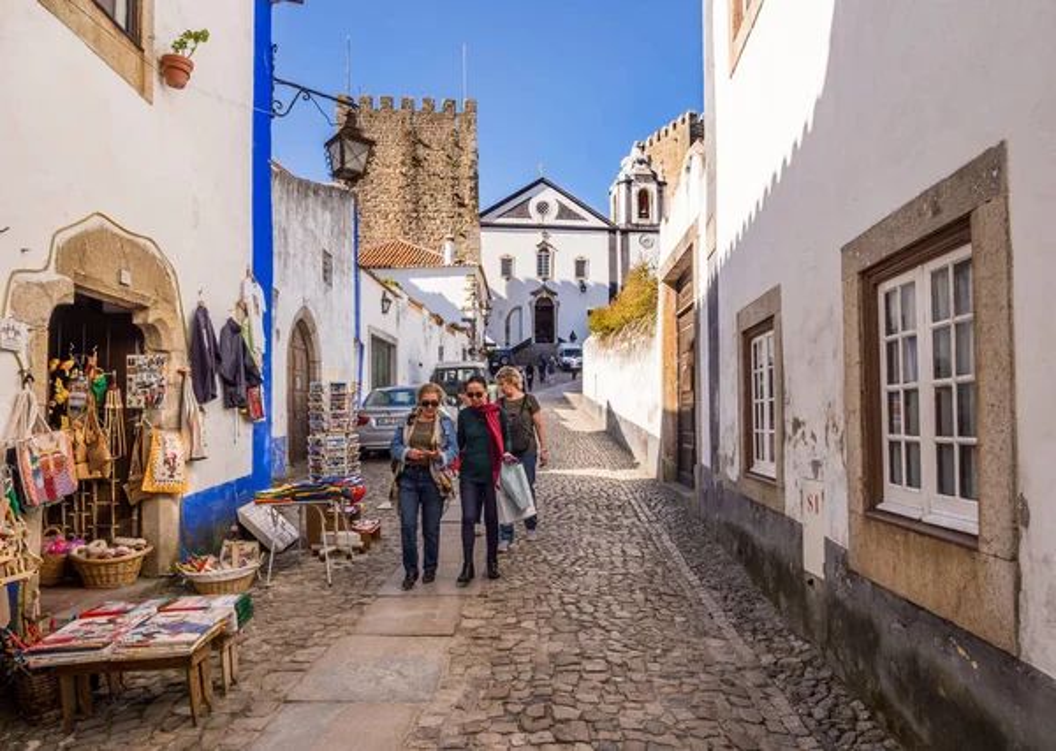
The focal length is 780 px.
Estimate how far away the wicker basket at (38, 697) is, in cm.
354.9
